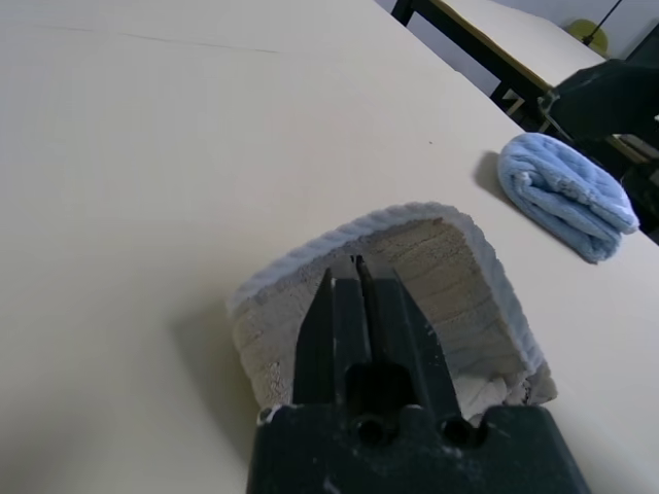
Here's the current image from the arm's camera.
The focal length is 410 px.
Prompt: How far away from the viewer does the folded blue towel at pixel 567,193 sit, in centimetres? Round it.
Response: around 43 centimetres

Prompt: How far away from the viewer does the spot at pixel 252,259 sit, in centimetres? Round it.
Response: around 25 centimetres

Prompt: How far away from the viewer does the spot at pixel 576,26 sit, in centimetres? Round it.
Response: around 205 centimetres

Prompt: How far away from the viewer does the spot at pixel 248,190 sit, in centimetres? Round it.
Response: around 29 centimetres

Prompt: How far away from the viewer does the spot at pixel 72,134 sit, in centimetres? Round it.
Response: around 26 centimetres

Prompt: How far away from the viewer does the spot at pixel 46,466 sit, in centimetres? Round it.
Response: around 15 centimetres

